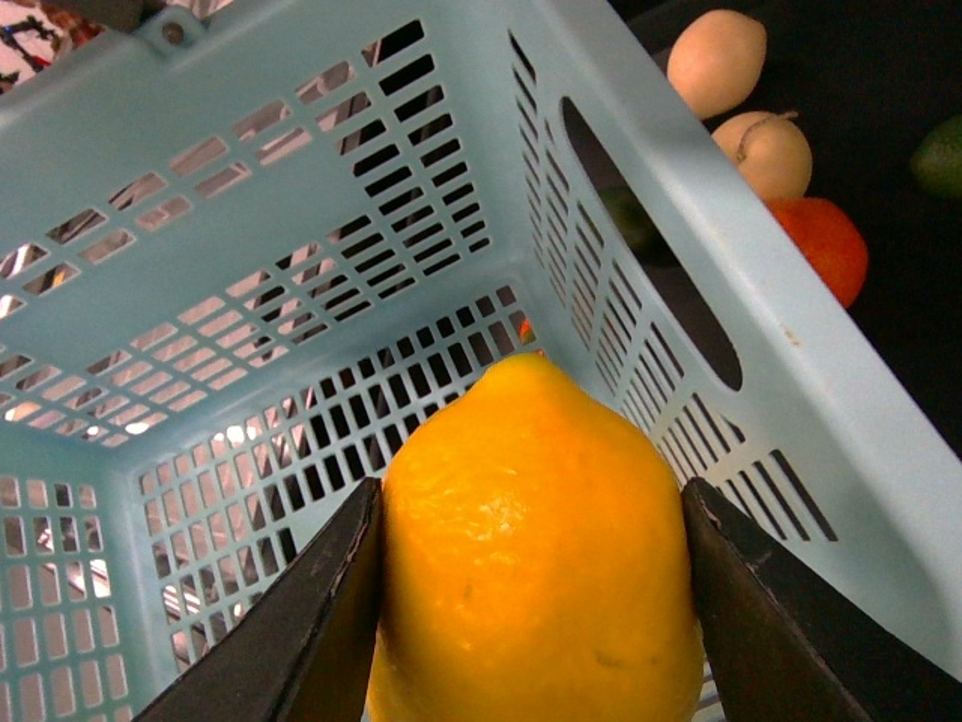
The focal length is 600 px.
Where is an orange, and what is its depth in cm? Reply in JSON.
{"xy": [538, 582], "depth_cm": 7.8}
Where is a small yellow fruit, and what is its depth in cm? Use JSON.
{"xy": [716, 59], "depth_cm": 49.9}
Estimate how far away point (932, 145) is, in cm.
39.8
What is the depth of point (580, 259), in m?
0.261
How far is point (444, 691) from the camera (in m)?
0.080
